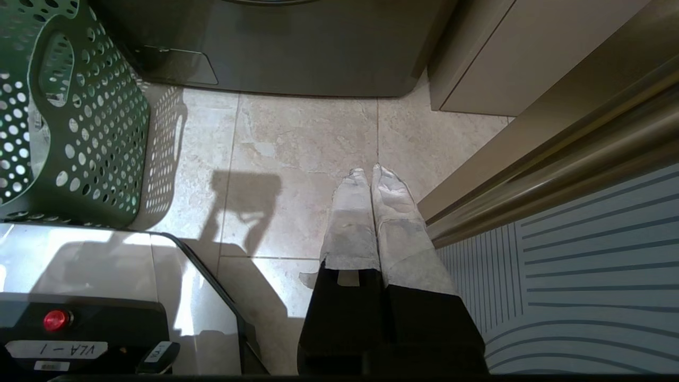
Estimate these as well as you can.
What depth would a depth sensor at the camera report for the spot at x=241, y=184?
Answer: Maybe 765 mm.
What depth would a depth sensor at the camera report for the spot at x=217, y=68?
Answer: Maybe 727 mm.
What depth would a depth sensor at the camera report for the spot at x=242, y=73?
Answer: Maybe 739 mm.
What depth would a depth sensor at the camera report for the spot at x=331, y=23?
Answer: Maybe 594 mm.
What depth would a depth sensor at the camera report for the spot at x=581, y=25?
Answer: Maybe 563 mm.
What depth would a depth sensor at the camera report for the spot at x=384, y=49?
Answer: Maybe 661 mm.
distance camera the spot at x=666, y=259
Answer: Roughly 180 mm from the viewpoint.
